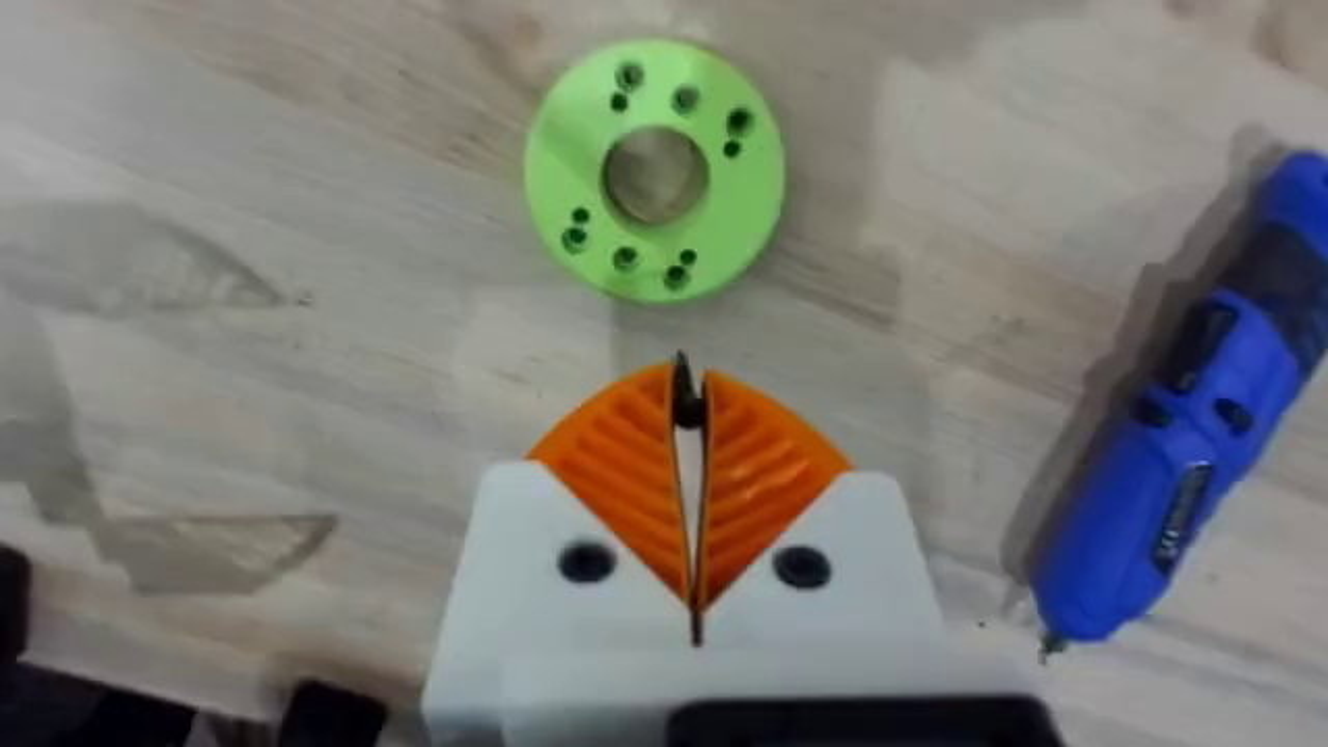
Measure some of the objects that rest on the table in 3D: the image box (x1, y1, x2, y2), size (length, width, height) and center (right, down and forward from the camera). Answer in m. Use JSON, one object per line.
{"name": "green round disc", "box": [525, 39, 784, 303], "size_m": [0.085, 0.084, 0.021], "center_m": [-0.003, -0.069, 0.262]}

